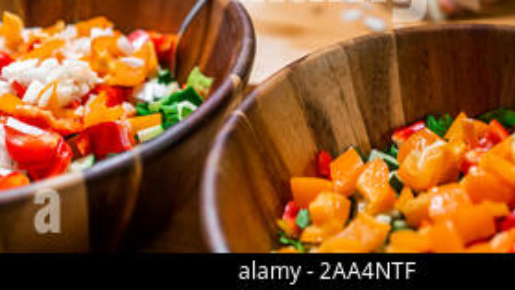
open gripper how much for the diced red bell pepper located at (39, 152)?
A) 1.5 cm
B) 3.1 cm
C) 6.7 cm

B) 3.1 cm

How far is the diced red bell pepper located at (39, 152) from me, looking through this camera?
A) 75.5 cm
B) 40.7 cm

A) 75.5 cm

